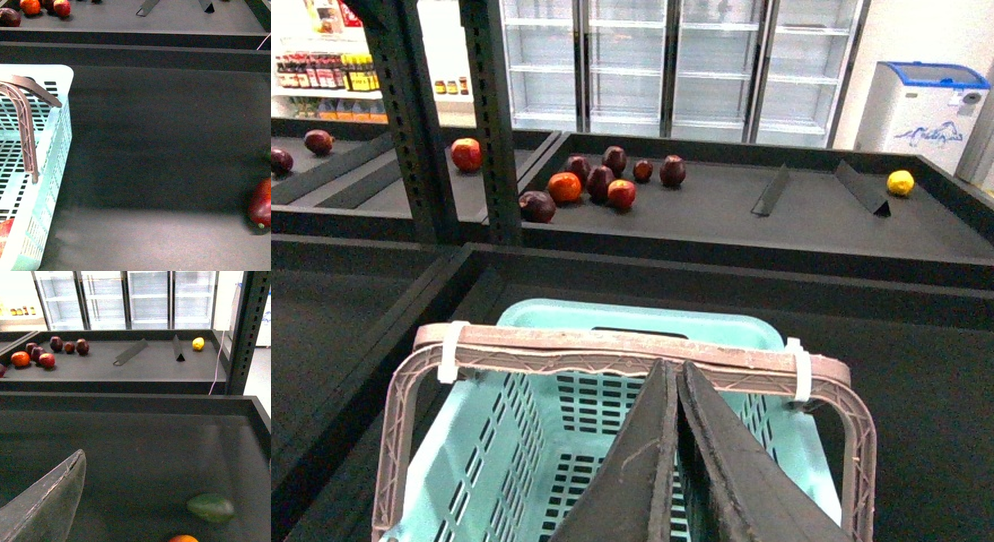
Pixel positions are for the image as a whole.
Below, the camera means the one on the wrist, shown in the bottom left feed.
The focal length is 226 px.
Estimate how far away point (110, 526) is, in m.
0.468
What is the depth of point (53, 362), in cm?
117.2
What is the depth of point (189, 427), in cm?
74.7
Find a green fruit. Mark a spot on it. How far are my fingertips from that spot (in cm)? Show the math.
Where the fingertips would meet: pixel (176, 459), depth ≈ 10.0 cm
Green fruit: pixel (211, 507), depth ≈ 45.8 cm
Ahead = object depth − fingertip depth = 45.8 − 10.0 = 35.8 cm
Right of the fingertips ≈ 9.9 cm
Down from the fingertips ≈ 17.8 cm
Distance = √(ahead² + right² + down²) = √(35.8² + 9.9² + 17.8²) = 41.2 cm
